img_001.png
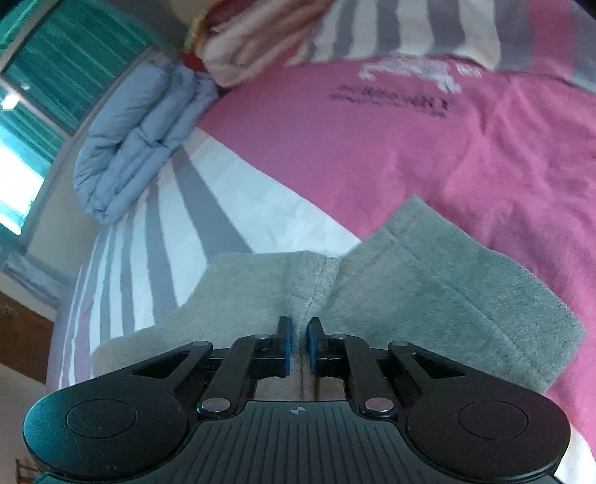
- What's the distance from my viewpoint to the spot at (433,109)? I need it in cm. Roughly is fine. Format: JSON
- {"answer_cm": 21}
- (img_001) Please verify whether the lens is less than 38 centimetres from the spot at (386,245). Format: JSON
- {"answer": true}
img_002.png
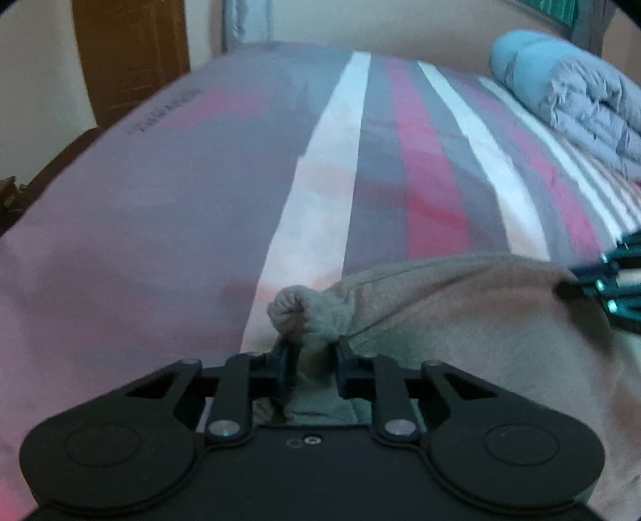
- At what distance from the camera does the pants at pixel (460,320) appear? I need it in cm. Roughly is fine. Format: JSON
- {"answer_cm": 18}
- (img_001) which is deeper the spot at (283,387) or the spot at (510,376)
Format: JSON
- {"answer": "spot at (283,387)"}
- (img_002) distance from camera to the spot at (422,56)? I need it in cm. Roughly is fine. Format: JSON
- {"answer_cm": 109}
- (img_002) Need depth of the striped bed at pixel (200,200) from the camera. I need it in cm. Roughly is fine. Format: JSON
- {"answer_cm": 27}
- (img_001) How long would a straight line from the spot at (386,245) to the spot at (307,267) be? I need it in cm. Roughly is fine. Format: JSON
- {"answer_cm": 5}
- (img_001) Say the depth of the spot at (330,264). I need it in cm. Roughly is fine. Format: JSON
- {"answer_cm": 16}
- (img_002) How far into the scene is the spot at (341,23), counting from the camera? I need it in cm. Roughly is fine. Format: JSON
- {"answer_cm": 106}
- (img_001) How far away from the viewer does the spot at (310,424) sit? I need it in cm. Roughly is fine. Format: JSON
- {"answer_cm": 5}
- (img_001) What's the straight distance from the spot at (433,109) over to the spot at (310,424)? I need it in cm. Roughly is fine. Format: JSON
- {"answer_cm": 26}
